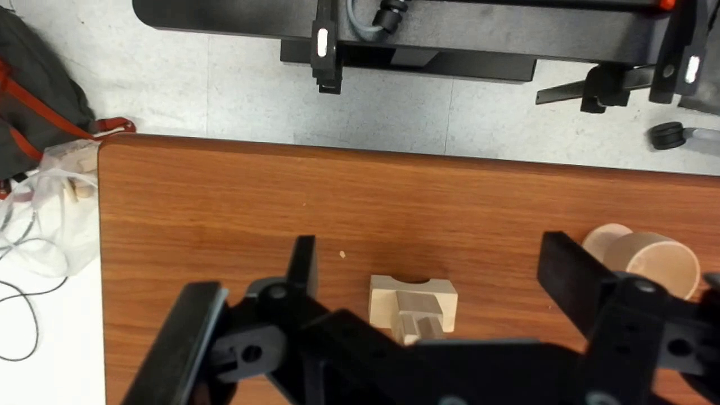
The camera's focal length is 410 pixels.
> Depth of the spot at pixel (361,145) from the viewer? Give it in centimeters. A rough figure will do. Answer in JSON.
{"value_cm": 104}
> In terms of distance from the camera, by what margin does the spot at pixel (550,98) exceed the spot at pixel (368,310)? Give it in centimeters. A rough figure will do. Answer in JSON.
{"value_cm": 17}
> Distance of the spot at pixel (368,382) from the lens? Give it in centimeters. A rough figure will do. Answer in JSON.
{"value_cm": 8}
